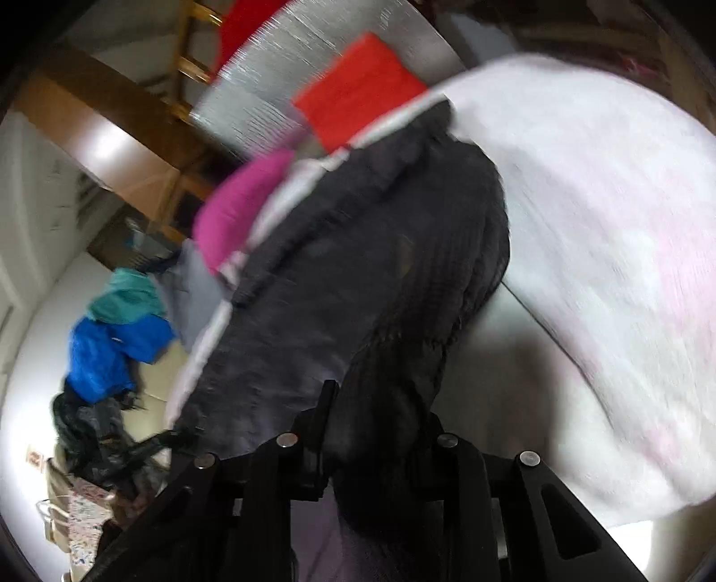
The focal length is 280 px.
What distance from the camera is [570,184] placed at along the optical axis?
14.0 cm

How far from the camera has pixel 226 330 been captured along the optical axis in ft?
1.451

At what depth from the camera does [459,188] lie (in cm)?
18.6

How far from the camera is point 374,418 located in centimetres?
7.5

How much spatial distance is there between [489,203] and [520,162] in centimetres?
8.6

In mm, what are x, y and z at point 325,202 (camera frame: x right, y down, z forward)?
(-48, -146, 332)

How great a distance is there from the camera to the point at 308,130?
0.914m

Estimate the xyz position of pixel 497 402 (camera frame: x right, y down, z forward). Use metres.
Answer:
(0.069, 0.044, 0.123)

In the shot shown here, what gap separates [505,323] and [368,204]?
210 millimetres

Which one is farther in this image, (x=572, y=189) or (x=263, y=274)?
(x=263, y=274)

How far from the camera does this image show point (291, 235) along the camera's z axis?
36.7cm

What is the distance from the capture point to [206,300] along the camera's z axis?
0.782m

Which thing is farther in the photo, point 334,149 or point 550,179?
point 334,149

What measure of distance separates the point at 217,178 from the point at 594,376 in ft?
4.264

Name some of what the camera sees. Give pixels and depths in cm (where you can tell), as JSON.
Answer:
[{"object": "jacket", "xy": [358, 287], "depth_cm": 21.9}, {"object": "bed", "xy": [604, 224]}]

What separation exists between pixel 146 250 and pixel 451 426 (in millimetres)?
4729

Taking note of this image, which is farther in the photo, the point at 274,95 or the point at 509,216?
the point at 274,95

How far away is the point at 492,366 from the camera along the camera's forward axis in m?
0.134
